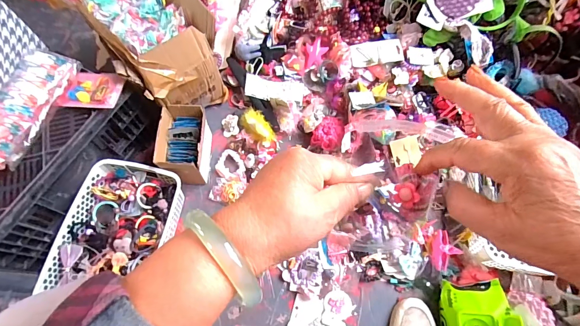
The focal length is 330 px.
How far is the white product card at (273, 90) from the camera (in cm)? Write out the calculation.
Edge pixels: (245, 82), (310, 92)
Actual size ≈ 16.8 cm
Apparent size = √((310 - 245)² + (92 - 82)²) = 66 px
Distance from the camera = focal length · actual size / apparent size = 330 · 16.8 / 66 = 84.0 cm
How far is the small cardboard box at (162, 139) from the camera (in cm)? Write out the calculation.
Edge pixels: (184, 105), (184, 183)
Actual size ≈ 17.6 cm
Apparent size = 183 - 105 = 78 px
Distance from the camera = focal length · actual size / apparent size = 330 · 17.6 / 78 = 74.5 cm
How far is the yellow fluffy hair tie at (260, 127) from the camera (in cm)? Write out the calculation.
Edge pixels: (246, 110), (271, 142)
Actual size ≈ 9.9 cm
Apparent size = √((271 - 246)² + (142 - 110)²) = 41 px
Distance from the camera = focal length · actual size / apparent size = 330 · 9.9 / 41 = 79.7 cm
